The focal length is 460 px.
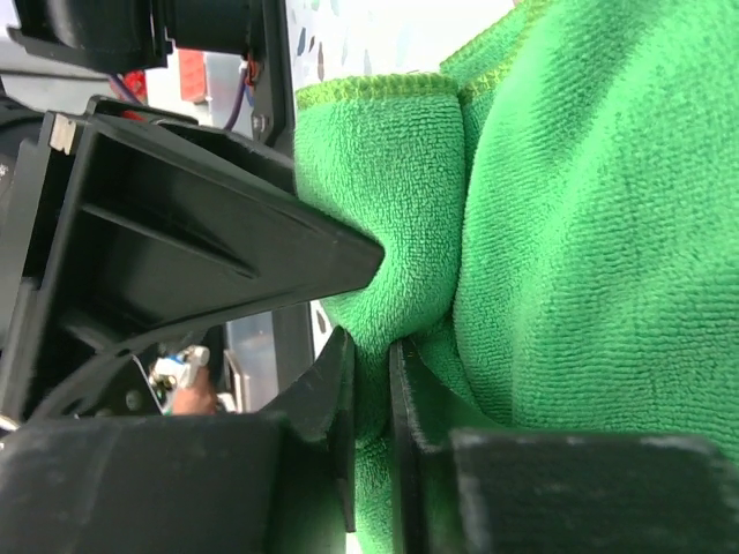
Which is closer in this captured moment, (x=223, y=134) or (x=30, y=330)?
(x=30, y=330)

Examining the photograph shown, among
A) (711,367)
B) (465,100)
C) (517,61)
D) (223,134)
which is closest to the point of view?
(711,367)

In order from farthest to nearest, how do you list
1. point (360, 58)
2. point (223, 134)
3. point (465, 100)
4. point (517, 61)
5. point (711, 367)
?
point (360, 58) > point (223, 134) > point (465, 100) > point (517, 61) > point (711, 367)

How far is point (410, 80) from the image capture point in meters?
0.11

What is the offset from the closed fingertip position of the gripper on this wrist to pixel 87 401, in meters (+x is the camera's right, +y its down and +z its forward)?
(-0.100, 0.023, 0.008)

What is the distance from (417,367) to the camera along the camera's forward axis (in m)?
0.11

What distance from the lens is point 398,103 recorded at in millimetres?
108

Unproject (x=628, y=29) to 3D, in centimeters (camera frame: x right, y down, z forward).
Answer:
(4.2, -4.2, 7.5)

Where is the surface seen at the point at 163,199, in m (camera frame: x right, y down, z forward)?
(-0.061, -0.024, 0.127)

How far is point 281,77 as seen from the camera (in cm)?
31.9

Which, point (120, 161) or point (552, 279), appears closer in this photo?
point (552, 279)

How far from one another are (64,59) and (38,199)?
0.775 feet

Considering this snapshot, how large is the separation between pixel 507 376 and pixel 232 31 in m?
0.33

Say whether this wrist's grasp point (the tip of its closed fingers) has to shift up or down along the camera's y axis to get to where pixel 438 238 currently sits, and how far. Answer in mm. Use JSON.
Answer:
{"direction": "up", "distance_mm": 29}

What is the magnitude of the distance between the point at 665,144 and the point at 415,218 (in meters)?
0.06

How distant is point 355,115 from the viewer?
109mm

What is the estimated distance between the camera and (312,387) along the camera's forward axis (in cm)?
9.4

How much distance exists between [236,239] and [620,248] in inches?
3.75

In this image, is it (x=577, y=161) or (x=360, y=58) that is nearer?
(x=577, y=161)

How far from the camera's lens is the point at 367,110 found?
10.8 cm

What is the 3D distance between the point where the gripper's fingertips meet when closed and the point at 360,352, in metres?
0.03

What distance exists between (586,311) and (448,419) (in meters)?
0.03

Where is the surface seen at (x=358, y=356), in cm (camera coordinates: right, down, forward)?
(-0.6, 2.0, 12.4)

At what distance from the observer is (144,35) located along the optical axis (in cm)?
29.7

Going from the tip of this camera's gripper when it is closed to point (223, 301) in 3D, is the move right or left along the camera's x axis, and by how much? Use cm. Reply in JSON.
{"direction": "left", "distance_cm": 4.4}

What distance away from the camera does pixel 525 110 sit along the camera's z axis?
0.09 meters

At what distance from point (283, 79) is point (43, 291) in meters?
0.24
